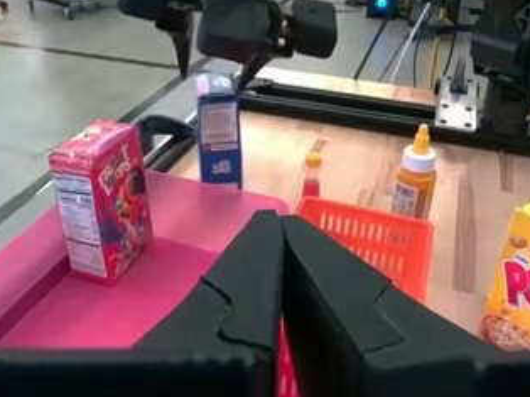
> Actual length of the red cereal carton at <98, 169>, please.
13.3 cm.
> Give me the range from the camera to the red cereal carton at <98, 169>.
41.8 cm.
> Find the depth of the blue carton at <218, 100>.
52.4 cm.
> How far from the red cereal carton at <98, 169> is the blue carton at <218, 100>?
15.1 cm.
